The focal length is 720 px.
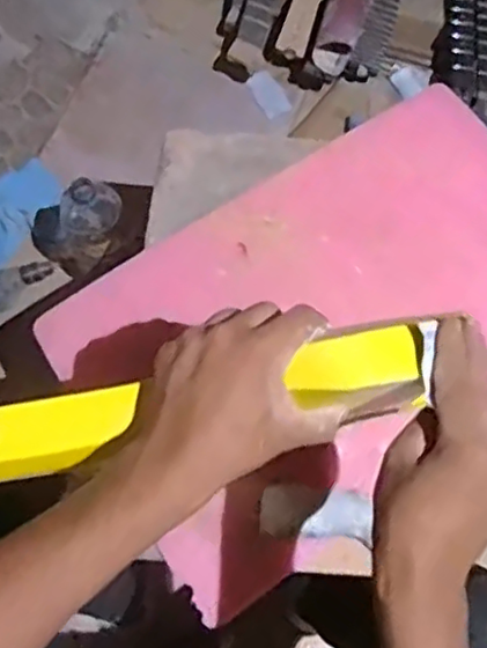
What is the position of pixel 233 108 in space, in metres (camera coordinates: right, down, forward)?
(-0.018, -0.385, 1.251)

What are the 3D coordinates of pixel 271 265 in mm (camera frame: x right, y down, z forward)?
(30, -63, 750)

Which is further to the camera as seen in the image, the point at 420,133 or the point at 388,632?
the point at 420,133

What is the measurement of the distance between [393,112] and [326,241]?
0.177 metres

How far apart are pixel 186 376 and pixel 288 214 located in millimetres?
355

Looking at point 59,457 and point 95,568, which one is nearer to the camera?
point 95,568

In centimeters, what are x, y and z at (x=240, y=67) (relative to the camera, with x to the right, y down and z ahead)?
(-0.6, -46.2, 125.8)

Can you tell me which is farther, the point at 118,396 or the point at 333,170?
the point at 333,170

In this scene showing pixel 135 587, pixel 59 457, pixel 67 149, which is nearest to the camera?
pixel 59 457

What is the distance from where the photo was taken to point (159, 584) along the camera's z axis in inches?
39.97

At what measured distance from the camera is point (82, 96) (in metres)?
1.282

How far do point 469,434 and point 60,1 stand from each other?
1.230 metres

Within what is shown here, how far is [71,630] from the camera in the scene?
1003 mm

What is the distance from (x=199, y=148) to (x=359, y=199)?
18.5cm

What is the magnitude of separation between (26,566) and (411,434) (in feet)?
0.736

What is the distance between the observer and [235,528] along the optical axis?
654 millimetres

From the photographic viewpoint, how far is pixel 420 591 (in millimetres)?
407

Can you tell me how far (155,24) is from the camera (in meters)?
1.326

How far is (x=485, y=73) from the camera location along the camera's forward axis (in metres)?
1.221

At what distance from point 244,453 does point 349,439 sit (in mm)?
260

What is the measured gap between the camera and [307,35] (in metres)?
1.236

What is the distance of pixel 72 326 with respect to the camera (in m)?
0.729

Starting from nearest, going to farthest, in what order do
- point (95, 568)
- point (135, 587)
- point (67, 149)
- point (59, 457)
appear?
point (95, 568) < point (59, 457) < point (135, 587) < point (67, 149)
